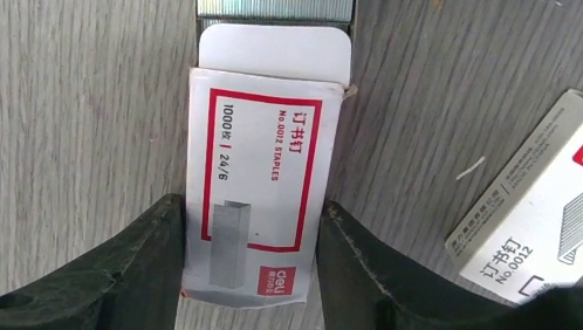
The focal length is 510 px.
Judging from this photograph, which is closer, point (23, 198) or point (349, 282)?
point (349, 282)

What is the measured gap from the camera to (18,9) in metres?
0.124

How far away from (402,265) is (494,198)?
58mm

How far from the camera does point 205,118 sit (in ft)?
0.391

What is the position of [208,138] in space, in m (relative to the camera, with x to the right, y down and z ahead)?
(-0.020, -0.006, 0.121)

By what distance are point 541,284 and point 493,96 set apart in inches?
2.10

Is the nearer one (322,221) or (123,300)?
(123,300)

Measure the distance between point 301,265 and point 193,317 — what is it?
0.053 meters

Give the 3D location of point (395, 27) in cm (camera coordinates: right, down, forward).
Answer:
(2.6, -3.5, 12.8)

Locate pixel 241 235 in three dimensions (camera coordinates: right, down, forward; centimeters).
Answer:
(-1.3, 1.9, 13.4)

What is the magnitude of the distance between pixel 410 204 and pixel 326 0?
6.8 cm

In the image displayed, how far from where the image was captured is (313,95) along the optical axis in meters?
0.117

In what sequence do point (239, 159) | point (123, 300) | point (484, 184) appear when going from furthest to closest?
point (484, 184) → point (239, 159) → point (123, 300)

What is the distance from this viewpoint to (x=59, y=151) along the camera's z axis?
0.142m

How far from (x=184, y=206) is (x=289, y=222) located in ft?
0.093

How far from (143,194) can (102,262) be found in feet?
0.184

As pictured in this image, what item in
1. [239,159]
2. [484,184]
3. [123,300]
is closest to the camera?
[123,300]

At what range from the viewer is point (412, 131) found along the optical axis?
0.461 ft

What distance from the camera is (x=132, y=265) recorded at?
3.65 inches

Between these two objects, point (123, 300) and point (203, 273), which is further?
point (203, 273)

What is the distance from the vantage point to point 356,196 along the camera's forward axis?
0.490 ft

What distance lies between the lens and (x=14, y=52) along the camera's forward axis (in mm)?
129

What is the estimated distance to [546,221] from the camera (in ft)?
0.439
